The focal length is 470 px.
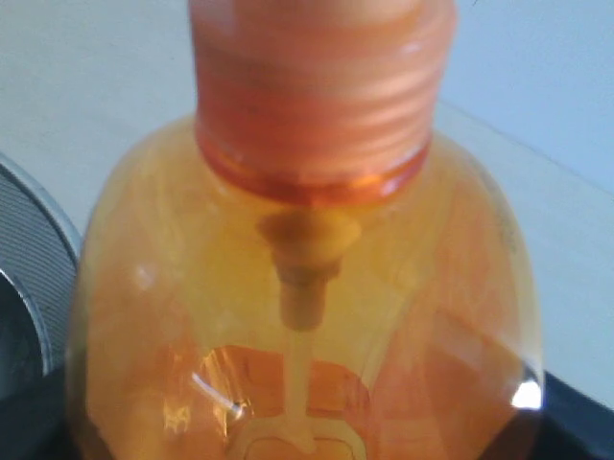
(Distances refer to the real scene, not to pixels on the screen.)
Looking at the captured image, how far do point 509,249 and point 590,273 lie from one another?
10.1 centimetres

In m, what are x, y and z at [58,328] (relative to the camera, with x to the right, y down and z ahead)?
(-0.097, 0.046, 0.186)

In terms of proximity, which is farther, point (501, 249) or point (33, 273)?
point (501, 249)

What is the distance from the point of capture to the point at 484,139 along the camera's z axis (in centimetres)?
52.3

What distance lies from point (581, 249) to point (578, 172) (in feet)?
0.36

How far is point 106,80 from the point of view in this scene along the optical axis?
1.161 feet

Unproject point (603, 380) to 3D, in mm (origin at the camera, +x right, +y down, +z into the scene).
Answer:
(242, 139, 387)

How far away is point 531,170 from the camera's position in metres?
0.53

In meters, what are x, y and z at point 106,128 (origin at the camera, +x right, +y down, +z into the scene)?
(-0.138, -0.056, 0.330)

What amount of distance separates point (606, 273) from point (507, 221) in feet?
0.39

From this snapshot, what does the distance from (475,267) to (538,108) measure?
208mm

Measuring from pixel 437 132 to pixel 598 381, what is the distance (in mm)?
263

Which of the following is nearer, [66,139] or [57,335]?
[57,335]

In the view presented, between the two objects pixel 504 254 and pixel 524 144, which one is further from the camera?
pixel 524 144

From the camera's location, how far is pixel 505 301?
0.39 meters

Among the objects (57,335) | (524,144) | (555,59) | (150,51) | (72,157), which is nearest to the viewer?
(57,335)

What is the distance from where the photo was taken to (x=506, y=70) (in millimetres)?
472

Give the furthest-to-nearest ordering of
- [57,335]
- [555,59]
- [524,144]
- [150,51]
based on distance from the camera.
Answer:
1. [524,144]
2. [555,59]
3. [150,51]
4. [57,335]

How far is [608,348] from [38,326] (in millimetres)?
436

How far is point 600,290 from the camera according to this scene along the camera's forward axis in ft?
1.49

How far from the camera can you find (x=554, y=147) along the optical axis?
20.71 inches

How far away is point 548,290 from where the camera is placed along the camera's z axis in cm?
42.3

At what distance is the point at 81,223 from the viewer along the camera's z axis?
0.932 feet
